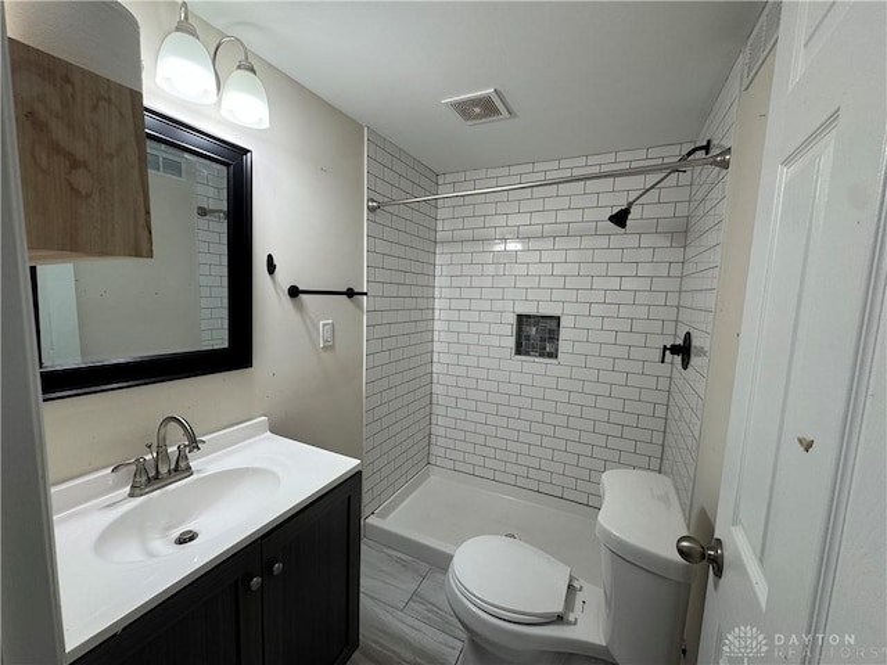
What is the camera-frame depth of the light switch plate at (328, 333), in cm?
171.7
